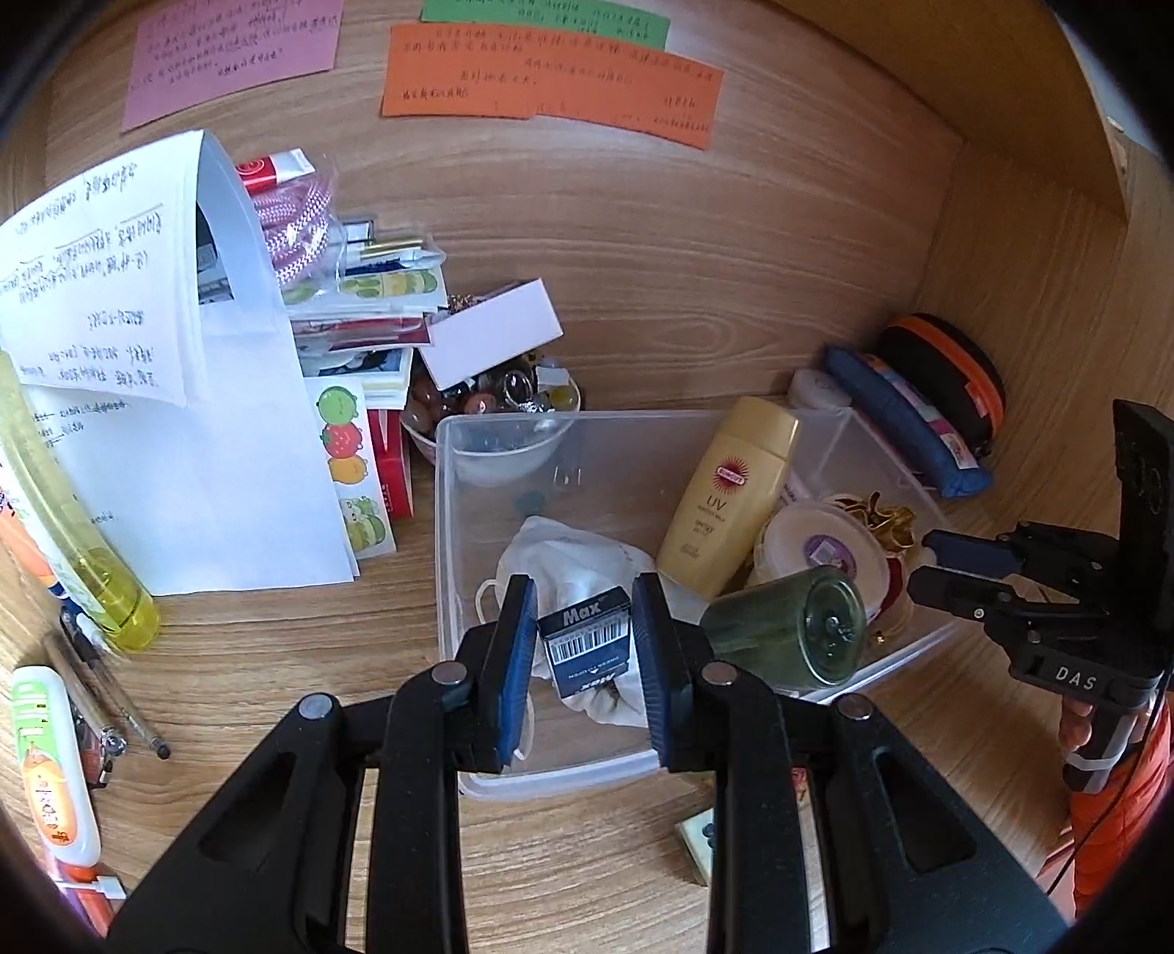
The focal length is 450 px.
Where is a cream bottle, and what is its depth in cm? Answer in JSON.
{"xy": [731, 494], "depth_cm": 20.9}
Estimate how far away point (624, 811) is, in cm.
14.8
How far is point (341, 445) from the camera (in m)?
0.17
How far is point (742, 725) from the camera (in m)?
0.06
